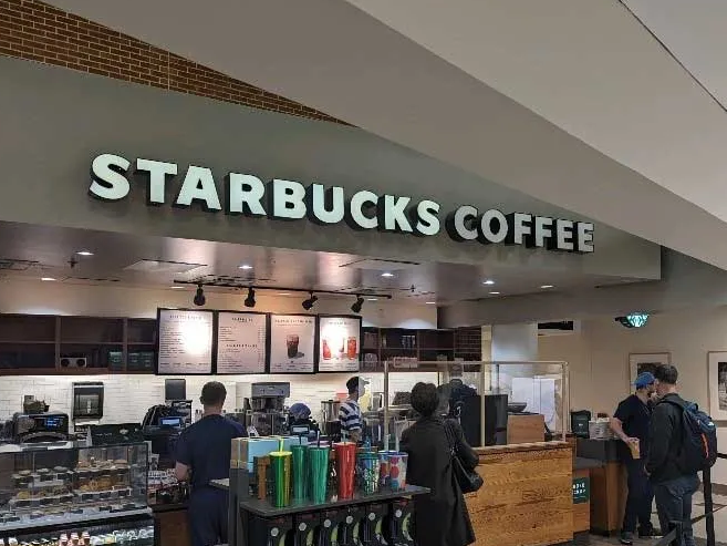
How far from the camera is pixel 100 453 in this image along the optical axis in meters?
5.03

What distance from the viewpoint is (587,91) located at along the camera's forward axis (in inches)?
87.8

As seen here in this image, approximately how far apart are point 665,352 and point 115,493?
9.35 m

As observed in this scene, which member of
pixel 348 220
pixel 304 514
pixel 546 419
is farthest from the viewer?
pixel 546 419

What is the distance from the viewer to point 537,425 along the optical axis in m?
7.34

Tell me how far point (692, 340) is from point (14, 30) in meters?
9.88

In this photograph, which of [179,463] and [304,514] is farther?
[179,463]

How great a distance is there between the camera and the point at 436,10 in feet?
5.54

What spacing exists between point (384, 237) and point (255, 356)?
14.5 feet

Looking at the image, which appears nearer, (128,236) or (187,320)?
(128,236)

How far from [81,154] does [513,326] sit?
7.60 meters

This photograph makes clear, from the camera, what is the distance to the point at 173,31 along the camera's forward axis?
167 centimetres

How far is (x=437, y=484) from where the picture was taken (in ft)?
16.8

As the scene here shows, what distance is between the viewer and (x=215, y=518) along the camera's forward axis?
5.36m

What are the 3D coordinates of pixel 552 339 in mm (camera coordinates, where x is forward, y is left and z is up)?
(14565, -3645, -1279)

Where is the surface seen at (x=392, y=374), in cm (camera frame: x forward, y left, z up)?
(1140, -43, -152)

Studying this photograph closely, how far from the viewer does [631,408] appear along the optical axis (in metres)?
7.98

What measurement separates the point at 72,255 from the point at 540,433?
452 cm

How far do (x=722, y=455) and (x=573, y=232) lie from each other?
260 centimetres

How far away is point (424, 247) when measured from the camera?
6.52 meters

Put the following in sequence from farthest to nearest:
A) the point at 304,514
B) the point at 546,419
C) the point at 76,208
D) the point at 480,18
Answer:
the point at 546,419, the point at 76,208, the point at 304,514, the point at 480,18

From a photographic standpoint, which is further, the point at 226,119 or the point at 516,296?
the point at 516,296

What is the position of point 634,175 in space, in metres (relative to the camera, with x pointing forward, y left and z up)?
(2.55, -0.92, 0.33)
